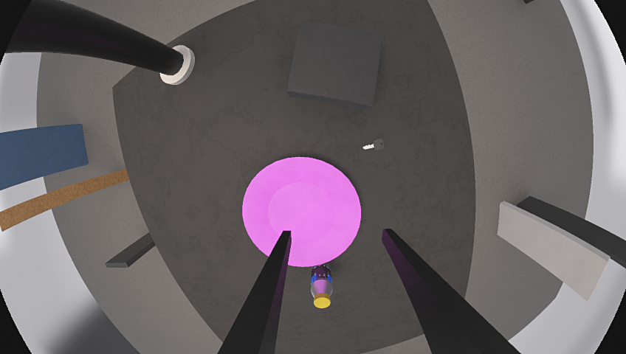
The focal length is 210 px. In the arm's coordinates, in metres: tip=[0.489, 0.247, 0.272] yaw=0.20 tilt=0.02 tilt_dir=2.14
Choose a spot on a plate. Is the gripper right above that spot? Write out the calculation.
Plate: pixel (302, 209)
Where the gripper would land: (322, 164)
Offset right in the image: about -0.038 m
Offset up in the image: about -0.092 m
Image right, in the arm's axes = (cos(yaw), sin(yaw)) = (cos(0.20), sin(0.20)) = (0.980, 0.199)
Image up, in the arm's axes = (-sin(yaw), cos(yaw)) = (-0.199, 0.980)
Move = offset right * image right + offset up * image up = -0.038 * (0.980, 0.199) + (-0.092) * (-0.199, 0.980) = (-0.019, -0.098) m
New position = tip + move = (0.489, 0.247) + (-0.019, -0.098) = (0.470, 0.149) m
Length of the move = sqrt((-0.019)^2 + (-0.098)^2) = 0.100 m
Lined up (within 0.02 m)? 0.100 >= 0.02, so no
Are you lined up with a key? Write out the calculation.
Key: pixel (376, 144)
Where the gripper would land: (322, 164)
Offset right in the image: about 0.101 m
Offset up in the image: about 0.037 m
Image right, in the arm's axes = (cos(yaw), sin(yaw)) = (cos(0.20), sin(0.20)) = (0.980, 0.199)
Image up, in the arm's axes = (-sin(yaw), cos(yaw)) = (-0.199, 0.980)
Move = offset right * image right + offset up * image up = 0.101 * (0.980, 0.199) + 0.037 * (-0.199, 0.980) = (0.092, 0.056) m
New position = tip + move = (0.489, 0.247) + (0.092, 0.056) = (0.581, 0.303) m
Length of the move = sqrt(0.092^2 + 0.056^2) = 0.108 m
Lined up (within 0.02 m)? 0.108 >= 0.02, so no
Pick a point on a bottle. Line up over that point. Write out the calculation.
Bottle: pixel (321, 285)
Where the gripper would land: (322, 164)
Offset right in the image: about 0.000 m
Offset up in the image: about -0.217 m
Image right, in the arm's axes = (cos(yaw), sin(yaw)) = (cos(0.20), sin(0.20)) = (0.980, 0.199)
Image up, in the arm's axes = (-sin(yaw), cos(yaw)) = (-0.199, 0.980)
Move = offset right * image right + offset up * image up = 0.000 * (0.980, 0.199) + (-0.217) * (-0.199, 0.980) = (0.043, -0.213) m
New position = tip + move = (0.489, 0.247) + (0.043, -0.213) = (0.532, 0.034) m
Length of the move = sqrt(0.043^2 + (-0.213)^2) = 0.217 m
Lined up already (within 0.02 m)? 0.217 >= 0.02, so no
